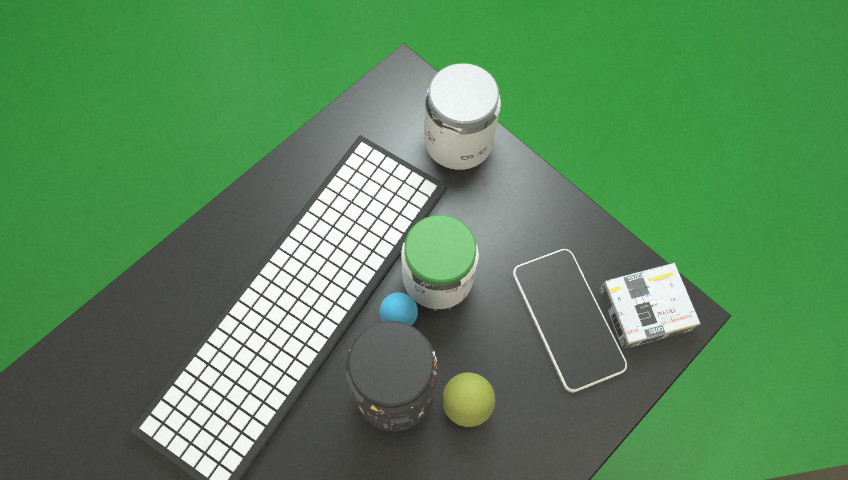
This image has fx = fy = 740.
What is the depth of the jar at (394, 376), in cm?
68.1
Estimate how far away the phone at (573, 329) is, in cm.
84.2
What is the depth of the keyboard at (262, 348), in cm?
83.9
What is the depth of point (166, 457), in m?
0.782
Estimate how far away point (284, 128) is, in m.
1.842
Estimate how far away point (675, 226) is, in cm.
175.5
